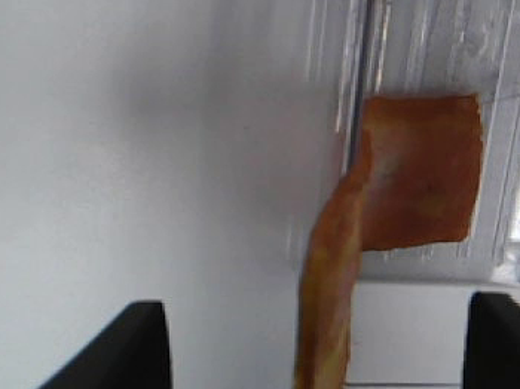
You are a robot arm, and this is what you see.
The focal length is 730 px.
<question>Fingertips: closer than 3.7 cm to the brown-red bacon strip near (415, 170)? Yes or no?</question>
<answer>No</answer>
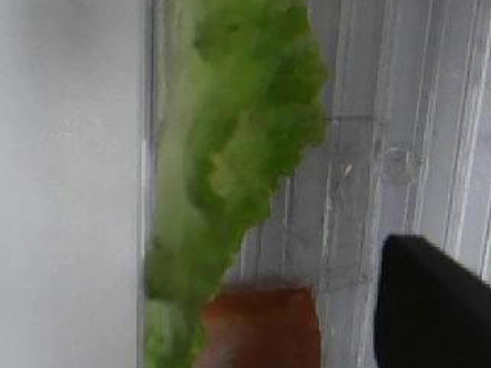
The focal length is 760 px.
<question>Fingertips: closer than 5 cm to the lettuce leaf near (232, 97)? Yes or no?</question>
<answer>Yes</answer>
